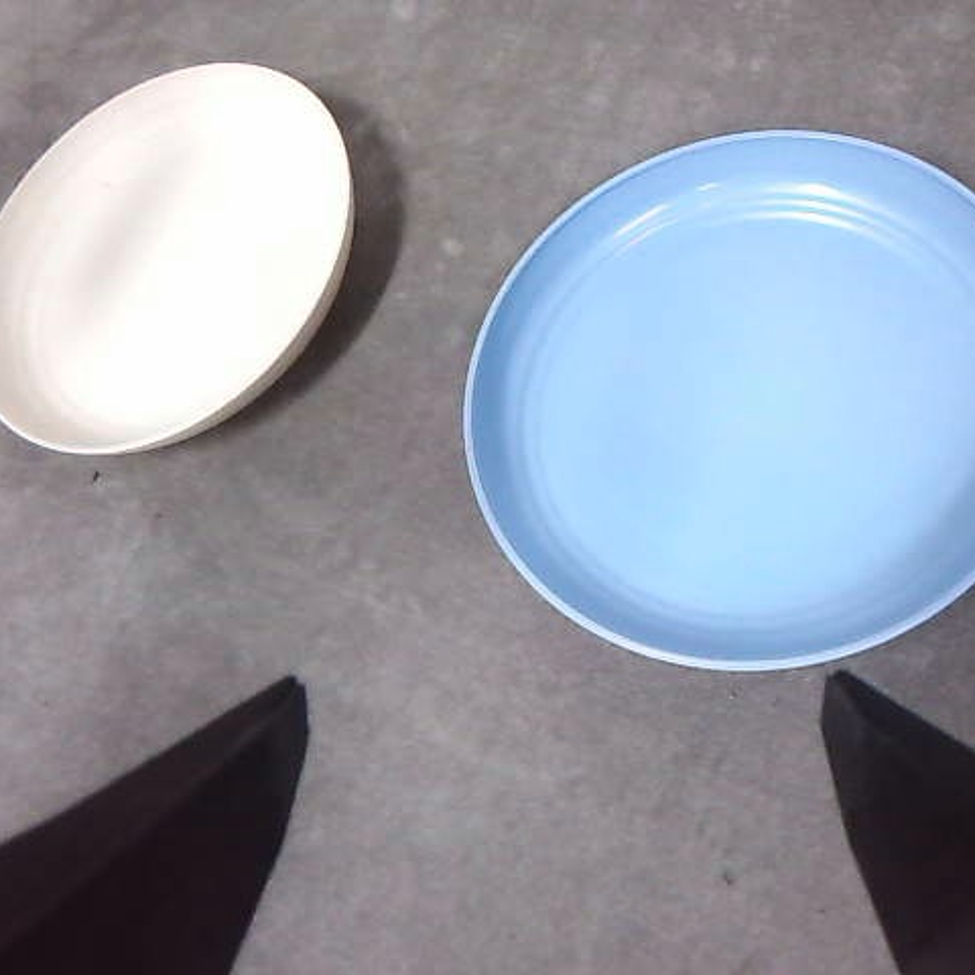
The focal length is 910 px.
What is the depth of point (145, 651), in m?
0.370
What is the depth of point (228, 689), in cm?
35.3
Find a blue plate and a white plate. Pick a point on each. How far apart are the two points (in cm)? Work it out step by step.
Blue plate: pixel (762, 411), depth ≈ 32.7 cm
White plate: pixel (157, 273), depth ≈ 43.1 cm
Offset in the image plane ≈ 27.1 cm
Depth offset = 43.1 − 32.7 = 10.4 cm
Straight-line distance = √(offset in the image plane² + depth offset²) = √(27.1² + 10.4²) = 29.0 cm
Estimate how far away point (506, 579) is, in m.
0.339
